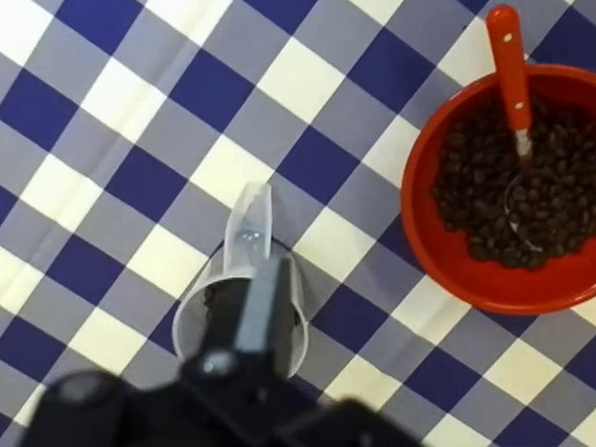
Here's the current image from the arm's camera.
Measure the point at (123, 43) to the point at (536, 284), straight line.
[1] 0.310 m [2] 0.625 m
1
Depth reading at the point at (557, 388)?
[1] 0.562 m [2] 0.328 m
1
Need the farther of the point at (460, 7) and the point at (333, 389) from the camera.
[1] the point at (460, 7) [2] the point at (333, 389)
2
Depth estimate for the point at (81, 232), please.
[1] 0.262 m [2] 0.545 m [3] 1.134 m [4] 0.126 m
2
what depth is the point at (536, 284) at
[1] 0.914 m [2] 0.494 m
2
